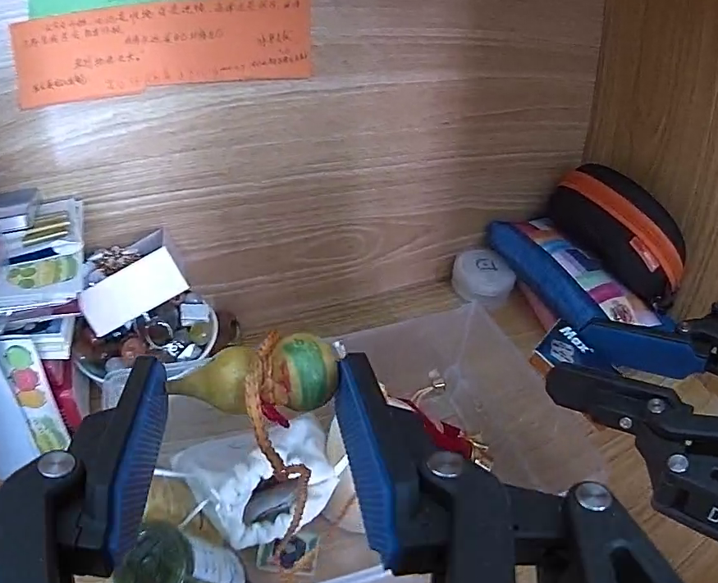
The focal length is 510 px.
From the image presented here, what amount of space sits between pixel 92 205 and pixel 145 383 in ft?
0.924

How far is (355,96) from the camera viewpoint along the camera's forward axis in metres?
0.369

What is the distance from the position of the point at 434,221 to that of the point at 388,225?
1.98 inches

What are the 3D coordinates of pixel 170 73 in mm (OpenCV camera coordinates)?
(-123, -147, 299)

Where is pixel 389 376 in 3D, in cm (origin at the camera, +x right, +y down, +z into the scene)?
(2.3, 6.2, 36.7)

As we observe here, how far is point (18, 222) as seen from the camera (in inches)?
10.22

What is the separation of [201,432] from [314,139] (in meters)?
0.234

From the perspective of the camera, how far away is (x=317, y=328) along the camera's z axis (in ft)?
1.462

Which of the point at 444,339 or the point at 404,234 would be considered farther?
the point at 404,234

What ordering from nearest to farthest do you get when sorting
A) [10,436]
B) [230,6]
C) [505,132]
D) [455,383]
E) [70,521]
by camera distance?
[70,521], [10,436], [230,6], [455,383], [505,132]

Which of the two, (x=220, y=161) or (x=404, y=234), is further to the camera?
(x=404, y=234)

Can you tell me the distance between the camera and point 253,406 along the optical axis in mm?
113

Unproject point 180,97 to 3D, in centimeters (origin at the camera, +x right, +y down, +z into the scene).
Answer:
(-12.0, -13.4, 31.3)

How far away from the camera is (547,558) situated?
76 millimetres

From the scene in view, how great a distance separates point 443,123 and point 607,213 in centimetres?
17.2

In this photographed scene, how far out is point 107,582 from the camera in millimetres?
233

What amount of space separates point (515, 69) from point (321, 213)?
224 millimetres

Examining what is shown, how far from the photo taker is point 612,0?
0.398 m

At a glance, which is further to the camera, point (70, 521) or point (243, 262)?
point (243, 262)

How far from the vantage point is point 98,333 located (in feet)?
0.987

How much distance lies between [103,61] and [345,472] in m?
0.294

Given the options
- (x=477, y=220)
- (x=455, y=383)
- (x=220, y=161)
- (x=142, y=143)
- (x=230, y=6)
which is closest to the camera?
(x=230, y=6)

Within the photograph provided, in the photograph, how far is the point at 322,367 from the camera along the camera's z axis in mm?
116
